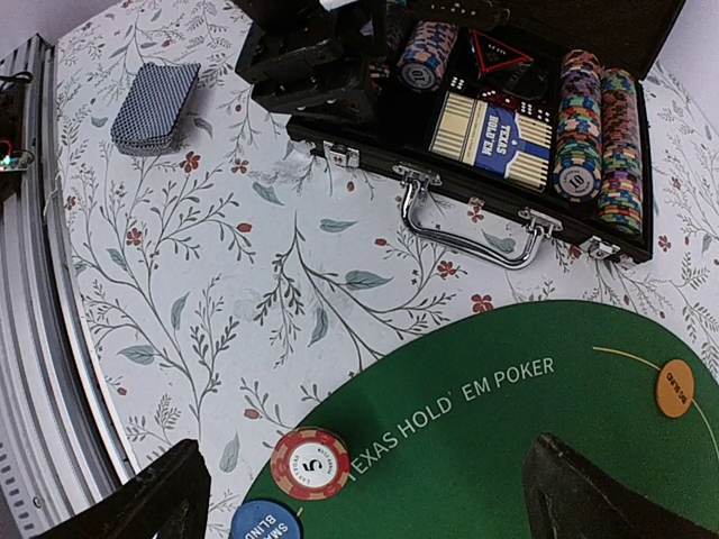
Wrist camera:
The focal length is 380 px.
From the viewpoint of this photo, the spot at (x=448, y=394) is 24 centimetres away.
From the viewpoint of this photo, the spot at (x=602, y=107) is 28 centimetres away.
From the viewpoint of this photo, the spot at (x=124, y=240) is 27 centimetres away.
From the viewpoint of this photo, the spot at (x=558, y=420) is 23 centimetres away.
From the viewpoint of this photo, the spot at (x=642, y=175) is 26 centimetres away.
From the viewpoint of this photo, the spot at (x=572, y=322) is 25 centimetres away.
